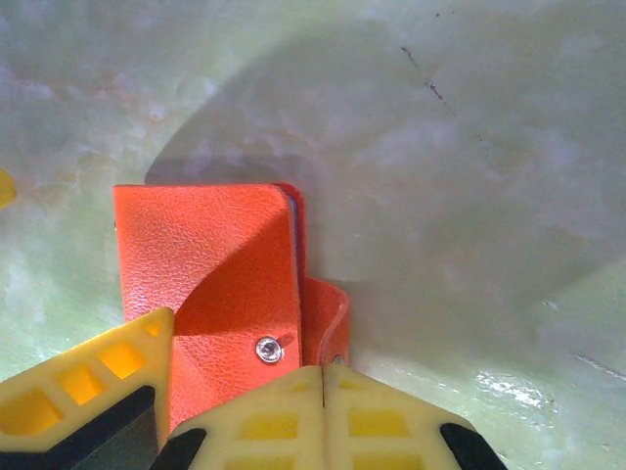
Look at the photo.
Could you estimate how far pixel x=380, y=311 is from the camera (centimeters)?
Approx. 11.8 centimetres
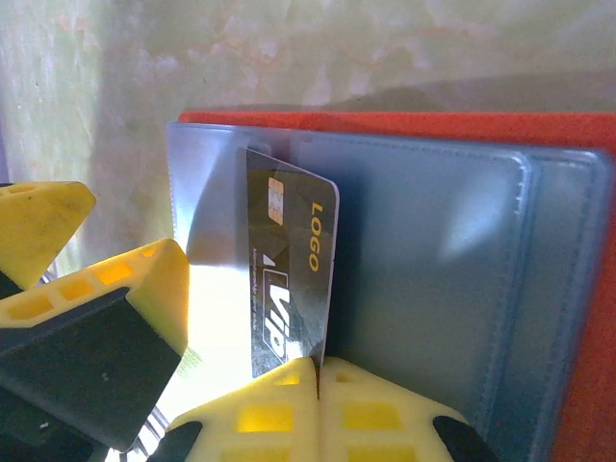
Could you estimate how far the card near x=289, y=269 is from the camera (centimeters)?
Approx. 10.2 centimetres
